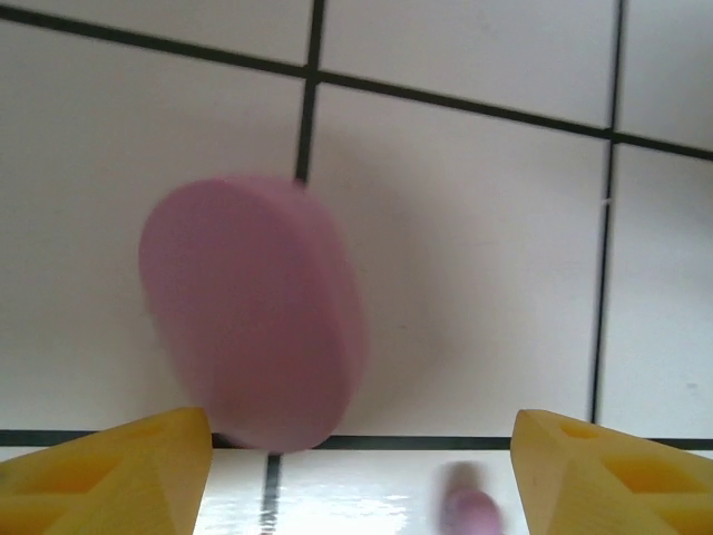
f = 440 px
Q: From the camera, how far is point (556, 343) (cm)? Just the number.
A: 13.7
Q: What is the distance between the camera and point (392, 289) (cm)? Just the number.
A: 12.5
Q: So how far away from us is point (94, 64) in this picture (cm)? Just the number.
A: 10.8
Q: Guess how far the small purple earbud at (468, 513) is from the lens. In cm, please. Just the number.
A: 12.1
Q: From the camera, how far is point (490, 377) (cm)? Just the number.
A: 13.1
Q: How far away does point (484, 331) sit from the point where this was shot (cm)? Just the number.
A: 13.1
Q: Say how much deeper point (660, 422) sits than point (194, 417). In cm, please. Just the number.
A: 5.9
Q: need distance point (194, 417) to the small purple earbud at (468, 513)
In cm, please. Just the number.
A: 8.1
